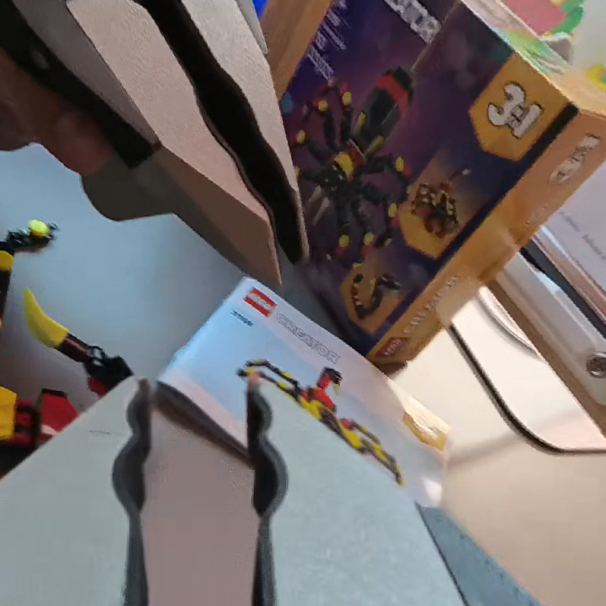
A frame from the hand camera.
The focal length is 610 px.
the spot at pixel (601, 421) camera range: 0.306 metres
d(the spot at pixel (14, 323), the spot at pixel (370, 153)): 0.190 metres
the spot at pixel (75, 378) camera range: 0.223 metres
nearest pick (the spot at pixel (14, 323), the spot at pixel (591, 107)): the spot at pixel (14, 323)
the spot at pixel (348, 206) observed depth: 0.339 metres
